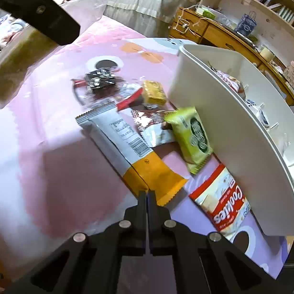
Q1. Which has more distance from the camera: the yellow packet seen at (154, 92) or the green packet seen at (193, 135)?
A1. the yellow packet

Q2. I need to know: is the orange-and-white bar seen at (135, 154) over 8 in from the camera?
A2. no

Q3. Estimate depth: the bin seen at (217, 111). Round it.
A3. 15 cm

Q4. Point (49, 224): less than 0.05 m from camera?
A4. no

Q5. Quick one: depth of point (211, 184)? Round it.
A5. 16 cm

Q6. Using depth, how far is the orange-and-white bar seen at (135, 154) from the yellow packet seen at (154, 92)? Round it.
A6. 9 cm

